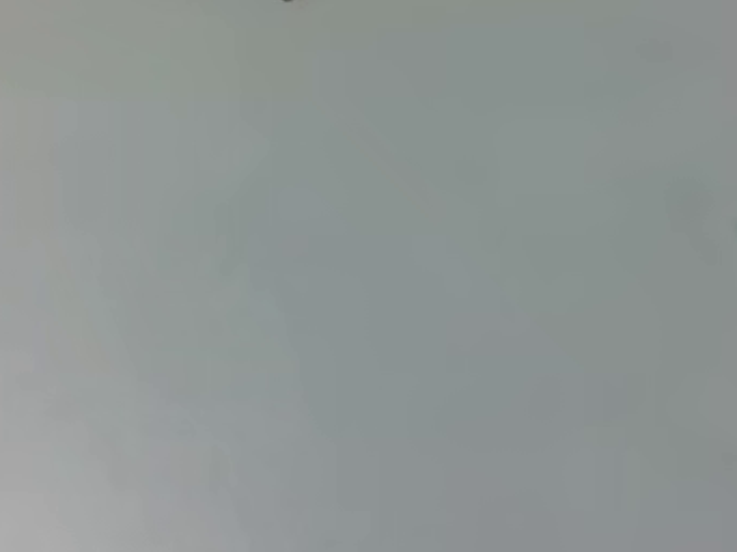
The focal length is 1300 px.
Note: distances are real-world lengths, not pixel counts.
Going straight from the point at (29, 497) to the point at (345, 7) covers 360 millimetres.
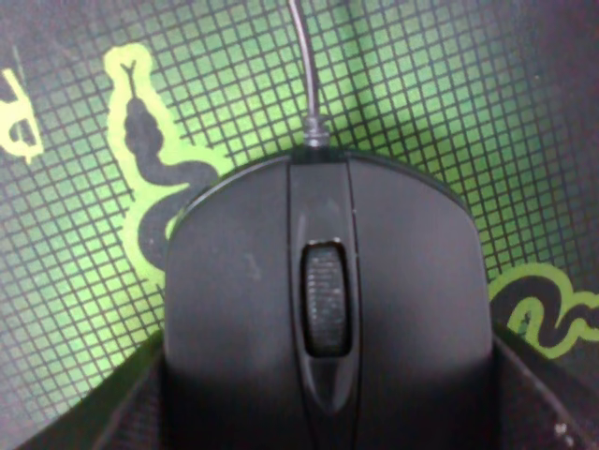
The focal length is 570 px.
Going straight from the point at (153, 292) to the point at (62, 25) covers 62 millimetres.
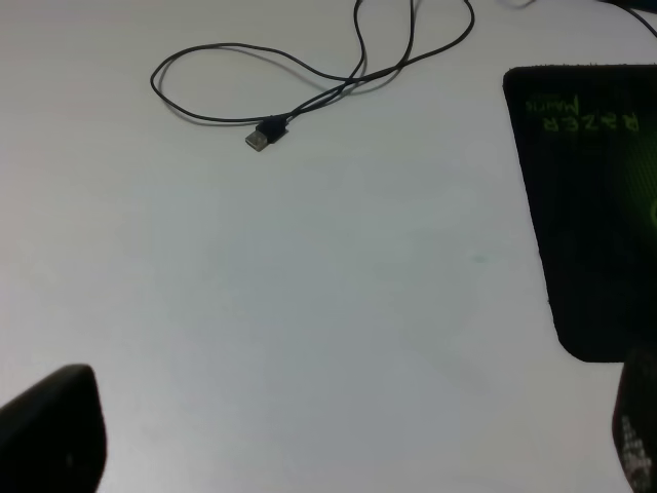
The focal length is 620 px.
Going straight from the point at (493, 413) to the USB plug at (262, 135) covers 249 millimetres.
